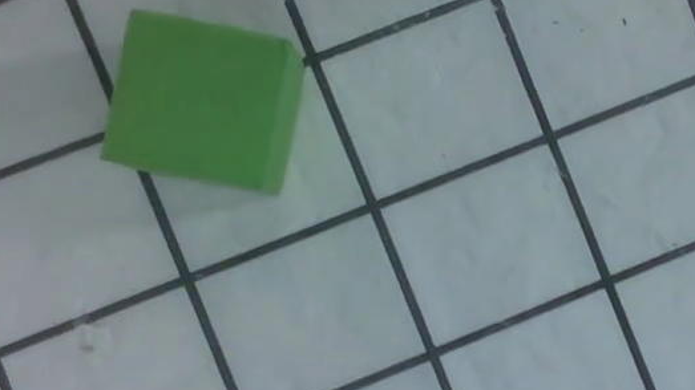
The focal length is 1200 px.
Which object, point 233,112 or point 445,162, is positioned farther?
point 445,162

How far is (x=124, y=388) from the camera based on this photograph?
30.2cm

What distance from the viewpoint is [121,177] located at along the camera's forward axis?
1.002 ft

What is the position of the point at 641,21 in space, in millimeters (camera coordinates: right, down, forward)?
(74, -44, 299)

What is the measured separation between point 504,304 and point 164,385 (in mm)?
85

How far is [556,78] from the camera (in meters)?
0.299

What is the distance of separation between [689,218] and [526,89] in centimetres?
5.3

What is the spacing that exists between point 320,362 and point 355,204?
0.040m

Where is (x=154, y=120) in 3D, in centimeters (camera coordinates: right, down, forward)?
(-4.1, -1.6, 27.1)

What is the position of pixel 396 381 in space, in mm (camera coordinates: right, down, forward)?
(12, 46, 298)

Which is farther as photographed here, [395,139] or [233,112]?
[395,139]

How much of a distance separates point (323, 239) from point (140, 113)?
56mm

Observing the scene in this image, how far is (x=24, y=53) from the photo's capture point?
0.309 m

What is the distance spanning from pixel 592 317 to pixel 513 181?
4.0 centimetres

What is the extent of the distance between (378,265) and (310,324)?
0.072 ft

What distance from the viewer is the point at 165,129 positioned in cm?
27.1

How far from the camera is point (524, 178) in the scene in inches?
11.75

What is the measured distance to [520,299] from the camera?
297mm

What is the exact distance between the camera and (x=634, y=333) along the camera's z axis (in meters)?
0.294

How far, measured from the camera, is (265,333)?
0.987ft

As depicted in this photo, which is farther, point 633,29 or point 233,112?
point 633,29
